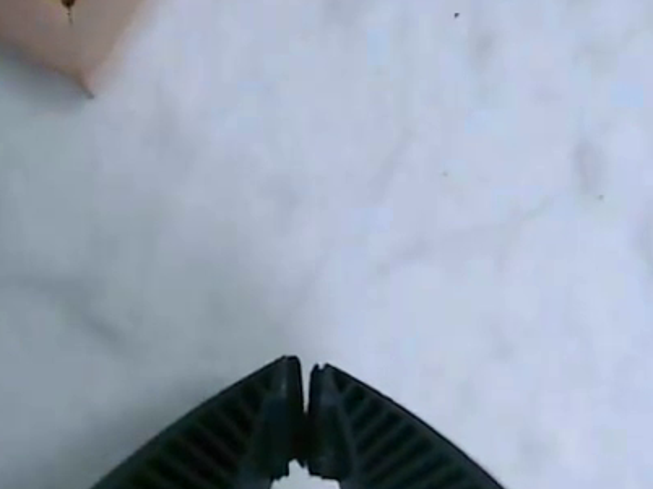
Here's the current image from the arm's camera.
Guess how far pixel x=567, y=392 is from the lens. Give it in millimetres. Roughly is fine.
143 mm

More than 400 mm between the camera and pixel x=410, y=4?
no

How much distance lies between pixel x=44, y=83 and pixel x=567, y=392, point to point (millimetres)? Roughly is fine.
115 mm

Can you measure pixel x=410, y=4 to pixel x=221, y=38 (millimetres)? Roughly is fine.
36 mm

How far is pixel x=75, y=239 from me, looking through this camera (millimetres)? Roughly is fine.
135 mm

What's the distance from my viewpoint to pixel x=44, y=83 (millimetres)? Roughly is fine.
138 mm

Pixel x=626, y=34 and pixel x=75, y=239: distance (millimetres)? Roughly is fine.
113 mm

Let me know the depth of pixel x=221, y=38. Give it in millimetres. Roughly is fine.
141 mm

